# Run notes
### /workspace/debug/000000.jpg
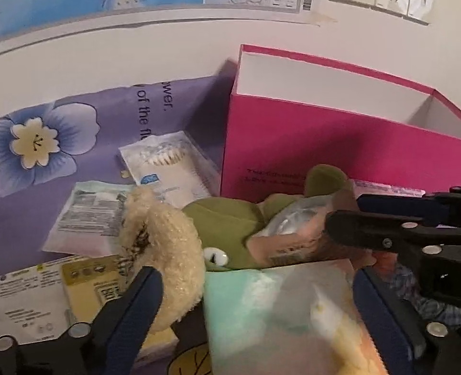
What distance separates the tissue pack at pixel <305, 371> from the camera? 10.7 centimetres.
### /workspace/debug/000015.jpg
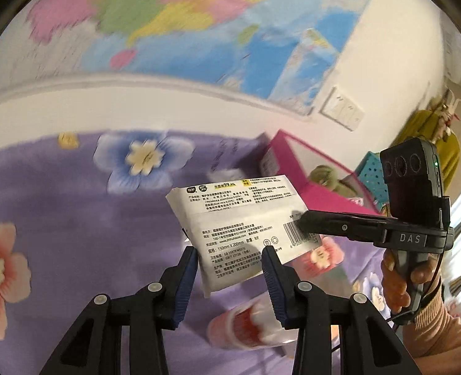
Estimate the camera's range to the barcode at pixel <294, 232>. 14.6 centimetres.
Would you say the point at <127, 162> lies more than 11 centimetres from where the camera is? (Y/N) Y.
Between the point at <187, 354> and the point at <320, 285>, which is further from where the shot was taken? The point at <320, 285>.
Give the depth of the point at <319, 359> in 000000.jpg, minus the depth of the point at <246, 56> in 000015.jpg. -15.2 centimetres.
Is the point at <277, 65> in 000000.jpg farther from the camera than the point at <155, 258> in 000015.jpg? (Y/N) Y.
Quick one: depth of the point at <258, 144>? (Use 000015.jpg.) 40.5 centimetres.
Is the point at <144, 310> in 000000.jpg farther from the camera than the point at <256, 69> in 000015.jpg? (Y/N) N.
